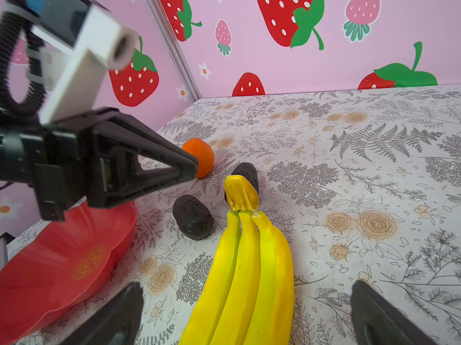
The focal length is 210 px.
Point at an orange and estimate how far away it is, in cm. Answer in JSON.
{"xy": [194, 146], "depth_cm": 41.9}
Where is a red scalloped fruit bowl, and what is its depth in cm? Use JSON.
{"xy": [57, 272], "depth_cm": 38.2}
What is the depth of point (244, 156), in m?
0.45
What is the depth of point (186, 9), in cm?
70.6
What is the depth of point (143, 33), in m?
0.75
